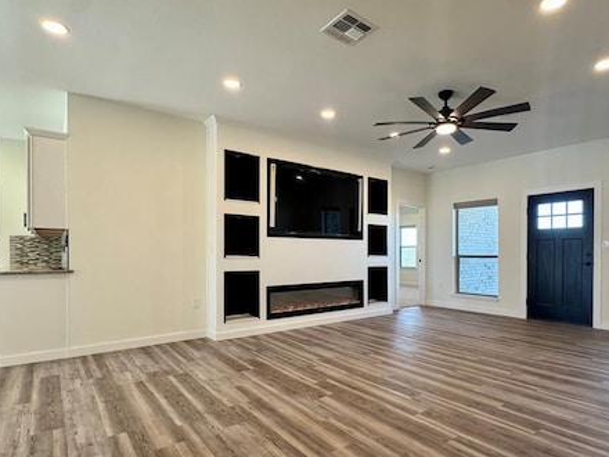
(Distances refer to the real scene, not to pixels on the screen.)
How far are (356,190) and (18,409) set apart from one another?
5289mm

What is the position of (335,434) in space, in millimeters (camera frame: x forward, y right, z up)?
(2174, 205, -1330)

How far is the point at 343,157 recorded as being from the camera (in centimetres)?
632

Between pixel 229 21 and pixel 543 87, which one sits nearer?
pixel 229 21

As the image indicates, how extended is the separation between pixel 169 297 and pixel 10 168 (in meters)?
3.81

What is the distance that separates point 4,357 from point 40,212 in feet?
5.09

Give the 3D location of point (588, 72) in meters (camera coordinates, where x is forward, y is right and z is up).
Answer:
(3.46, 2.81, 1.52)

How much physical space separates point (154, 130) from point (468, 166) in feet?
19.1

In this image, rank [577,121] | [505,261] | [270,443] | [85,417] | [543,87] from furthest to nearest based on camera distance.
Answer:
[505,261] → [577,121] → [543,87] → [85,417] → [270,443]

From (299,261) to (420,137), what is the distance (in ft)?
8.75

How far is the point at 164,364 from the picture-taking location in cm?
370

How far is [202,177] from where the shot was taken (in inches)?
201

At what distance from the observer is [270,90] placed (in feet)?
13.5

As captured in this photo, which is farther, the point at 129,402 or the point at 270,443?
the point at 129,402

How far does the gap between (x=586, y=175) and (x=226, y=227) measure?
18.7ft

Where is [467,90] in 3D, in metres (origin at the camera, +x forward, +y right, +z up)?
(3.94, 1.80, 1.49)

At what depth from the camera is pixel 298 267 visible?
561 cm

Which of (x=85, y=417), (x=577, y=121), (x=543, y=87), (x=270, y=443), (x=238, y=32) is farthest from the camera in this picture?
(x=577, y=121)

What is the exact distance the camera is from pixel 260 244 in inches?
207

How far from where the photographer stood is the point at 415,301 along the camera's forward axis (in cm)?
796

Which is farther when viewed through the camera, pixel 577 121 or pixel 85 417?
pixel 577 121

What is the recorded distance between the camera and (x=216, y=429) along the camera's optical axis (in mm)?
2284

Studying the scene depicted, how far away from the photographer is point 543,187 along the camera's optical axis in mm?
6015
